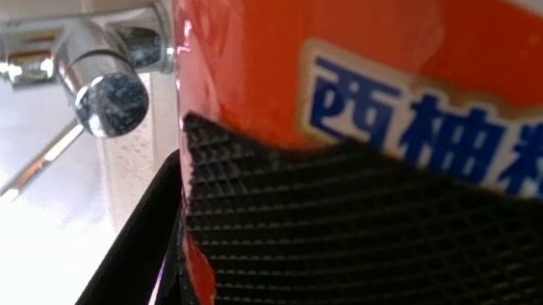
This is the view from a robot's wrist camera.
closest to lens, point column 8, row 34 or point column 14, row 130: point column 8, row 34
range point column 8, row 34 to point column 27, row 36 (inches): 0.5
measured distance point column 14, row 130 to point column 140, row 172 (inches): 4.5
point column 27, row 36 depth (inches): 15.9
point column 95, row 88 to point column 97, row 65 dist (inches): 0.6
